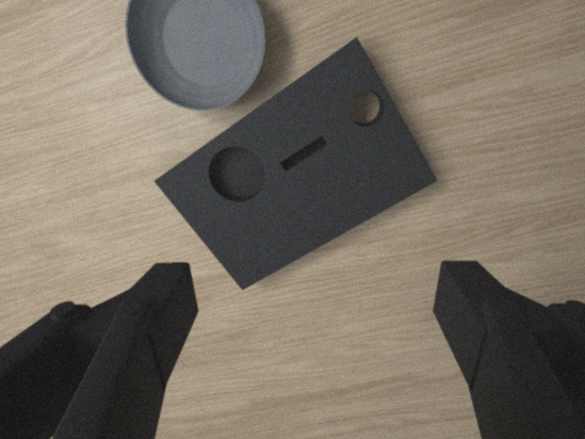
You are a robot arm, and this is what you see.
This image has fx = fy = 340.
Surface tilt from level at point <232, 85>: 36°
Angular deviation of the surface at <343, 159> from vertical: 90°
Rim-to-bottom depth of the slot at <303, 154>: 1 centimetre
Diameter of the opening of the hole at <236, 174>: 4 centimetres
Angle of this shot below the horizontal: 67°
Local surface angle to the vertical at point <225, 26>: 90°
